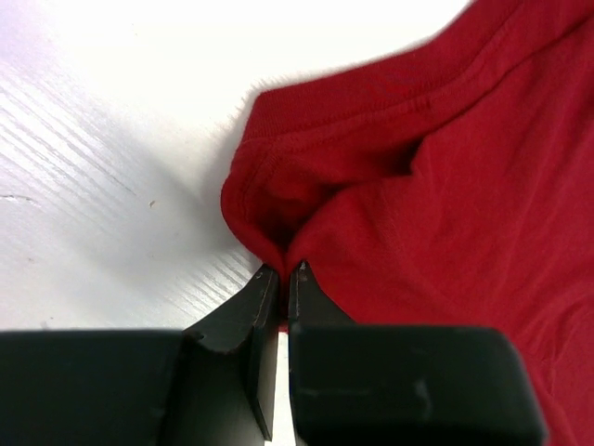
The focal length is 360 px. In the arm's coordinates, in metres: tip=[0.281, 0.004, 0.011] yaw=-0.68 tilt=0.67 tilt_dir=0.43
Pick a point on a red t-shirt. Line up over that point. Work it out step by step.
Red t-shirt: at (425, 174)
Spot straight below the gripper: (277, 258)
Error right in the picture ≈ 0.071 m
Error up in the picture ≈ 0.033 m
Picture right, in the arm's axes = (cos(yaw), sin(yaw)) = (cos(-0.68), sin(-0.68)) = (0.778, -0.629)
Picture up, in the arm's axes = (-sin(yaw), cos(yaw)) = (0.629, 0.778)
Move = error right × picture right + error up × picture up = 0.071 × (0.778, -0.629) + 0.033 × (0.629, 0.778) = (0.076, -0.019) m
Goal = tip + move = (0.281, 0.004) + (0.076, -0.019) = (0.357, -0.015) m
Length of the move = √(0.076² + (-0.019)²) = 0.078 m
Lined up to begin with (within 0.02 m)? 0.078 ≥ 0.02, so no
